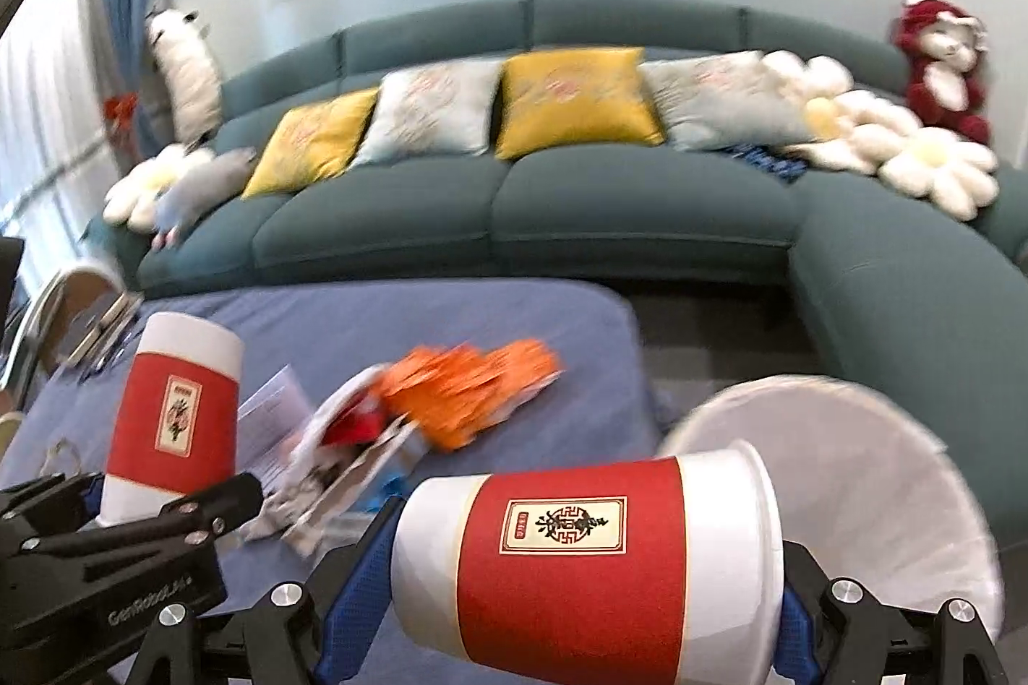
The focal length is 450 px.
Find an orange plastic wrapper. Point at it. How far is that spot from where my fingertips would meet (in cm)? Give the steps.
Where the fingertips would meet: at (570, 509), depth ≈ 12.9 cm
Orange plastic wrapper: at (457, 393), depth ≈ 36.0 cm
Forward = object depth - fingertip depth = 36.0 - 12.9 = 23.1 cm
Right of the fingertips ≈ -9.1 cm
Down from the fingertips ≈ -3.0 cm
Straight-line distance = sqrt(forward^2 + right^2 + down^2) = sqrt(23.1^2 + (-9.1)^2 + (-3.0)^2) = 25.0 cm
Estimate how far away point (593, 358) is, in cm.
45.1
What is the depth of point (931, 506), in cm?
23.7
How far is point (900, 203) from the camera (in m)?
0.86
